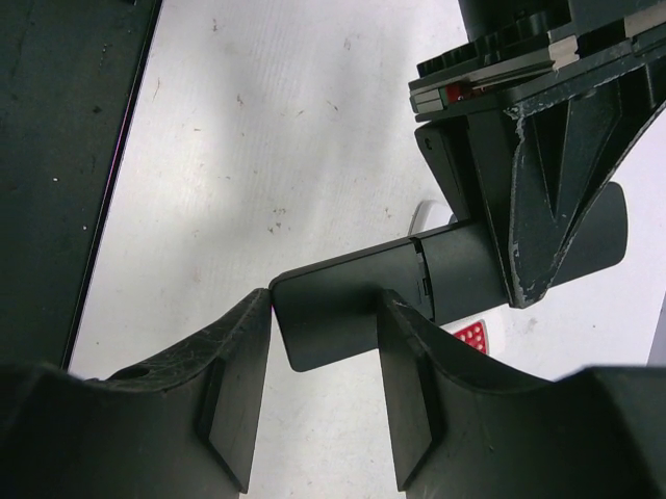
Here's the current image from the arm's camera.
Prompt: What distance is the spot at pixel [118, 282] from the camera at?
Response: Around 28.3 cm

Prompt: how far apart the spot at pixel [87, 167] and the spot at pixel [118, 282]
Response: Around 7.9 cm

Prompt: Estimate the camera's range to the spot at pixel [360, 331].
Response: Around 15.1 cm

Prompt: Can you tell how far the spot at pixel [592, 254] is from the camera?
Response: Around 17.0 cm

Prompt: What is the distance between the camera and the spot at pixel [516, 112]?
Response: Around 12.2 cm

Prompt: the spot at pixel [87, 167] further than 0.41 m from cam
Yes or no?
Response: No

